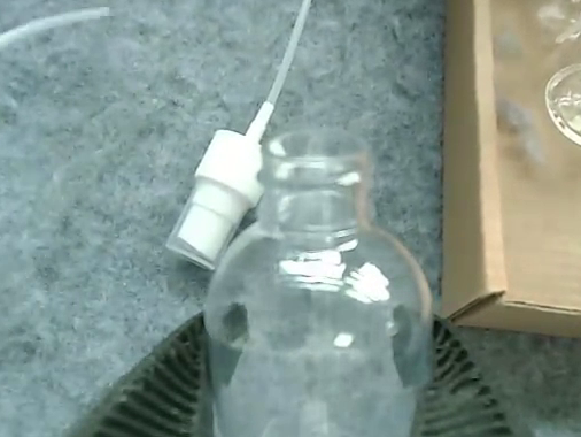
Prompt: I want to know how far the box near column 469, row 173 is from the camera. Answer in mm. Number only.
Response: 145

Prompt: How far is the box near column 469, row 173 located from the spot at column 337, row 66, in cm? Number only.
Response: 7.5

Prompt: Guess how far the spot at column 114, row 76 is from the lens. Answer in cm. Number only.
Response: 19.5

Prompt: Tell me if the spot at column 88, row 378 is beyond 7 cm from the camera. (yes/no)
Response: yes

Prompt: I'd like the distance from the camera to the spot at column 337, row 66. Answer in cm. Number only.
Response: 19.6

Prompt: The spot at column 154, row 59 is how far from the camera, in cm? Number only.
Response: 19.7

